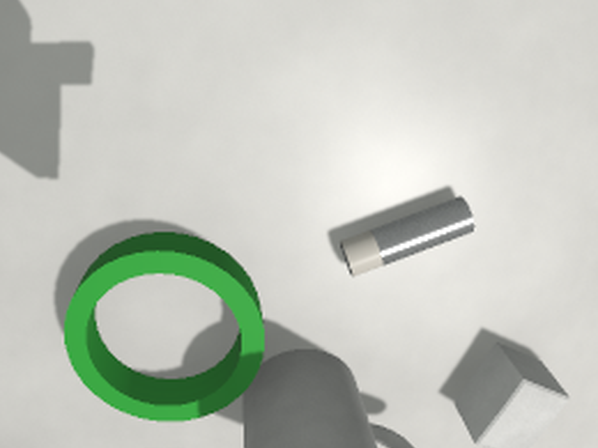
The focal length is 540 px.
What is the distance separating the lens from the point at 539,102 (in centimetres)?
25.8

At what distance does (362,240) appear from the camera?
256 millimetres

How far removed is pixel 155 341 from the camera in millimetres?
274

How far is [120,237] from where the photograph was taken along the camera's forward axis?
0.252 m

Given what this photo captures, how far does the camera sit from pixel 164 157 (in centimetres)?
24.2

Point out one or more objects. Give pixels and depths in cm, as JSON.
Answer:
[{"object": "mug", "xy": [313, 428], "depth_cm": 22.7}, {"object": "battery", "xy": [408, 235], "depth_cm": 25.3}]

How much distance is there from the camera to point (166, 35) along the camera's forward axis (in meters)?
0.224

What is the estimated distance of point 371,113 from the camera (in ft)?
0.817

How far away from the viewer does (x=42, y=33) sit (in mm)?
214

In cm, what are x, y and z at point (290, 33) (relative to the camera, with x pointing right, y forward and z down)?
(-0.1, 23.2, -8.4)
